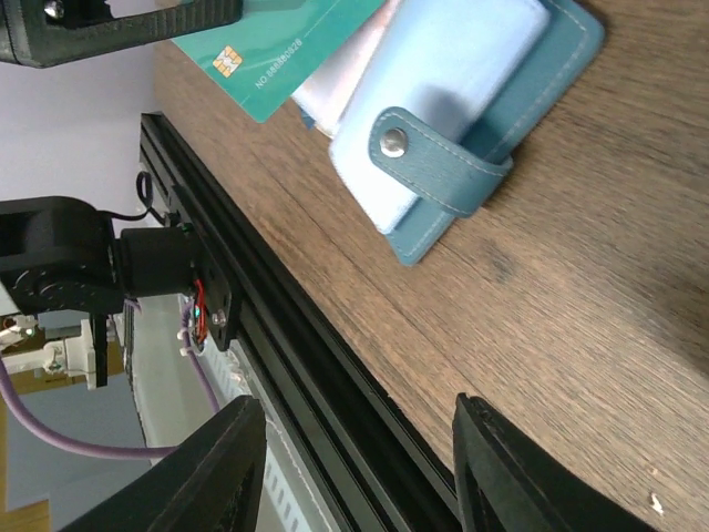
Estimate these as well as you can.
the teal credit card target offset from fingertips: Left: 2 inches; up: 3 inches; forward: 5 inches
